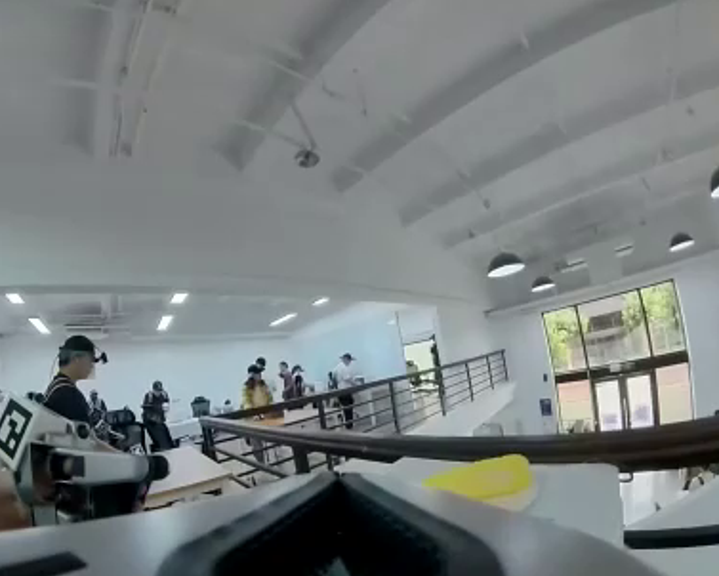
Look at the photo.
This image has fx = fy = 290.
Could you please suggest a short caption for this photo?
Gripper's view of a bright, busy workspace
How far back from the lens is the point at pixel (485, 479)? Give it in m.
0.32 metres
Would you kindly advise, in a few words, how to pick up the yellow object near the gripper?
Grip gently around its middle.
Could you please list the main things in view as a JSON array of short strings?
["people", "dark railing", "pendant lamps", "ceiling light panels", "glass doors and windows", "tables", "yellow object", "black-and-white marker", "gripper"]
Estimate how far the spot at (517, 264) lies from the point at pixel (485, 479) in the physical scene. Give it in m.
3.74 metres
